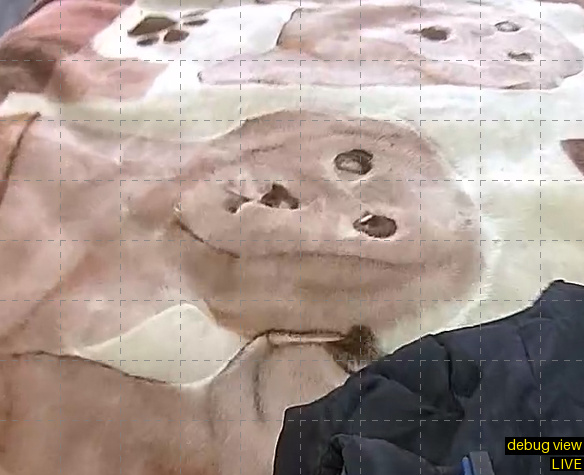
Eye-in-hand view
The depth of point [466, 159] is 44.6 cm.
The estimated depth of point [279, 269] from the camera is 36.5 cm.
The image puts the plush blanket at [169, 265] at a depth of 38.0 cm.
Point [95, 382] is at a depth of 31.3 cm.
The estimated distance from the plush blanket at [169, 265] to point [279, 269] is 8.3 cm.
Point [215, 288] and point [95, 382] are 10.4 cm apart.
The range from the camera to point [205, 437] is 29.2 cm.
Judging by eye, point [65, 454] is 28.5 cm from the camera.
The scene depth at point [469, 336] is 24.7 cm.
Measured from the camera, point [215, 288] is 36.3 cm away.
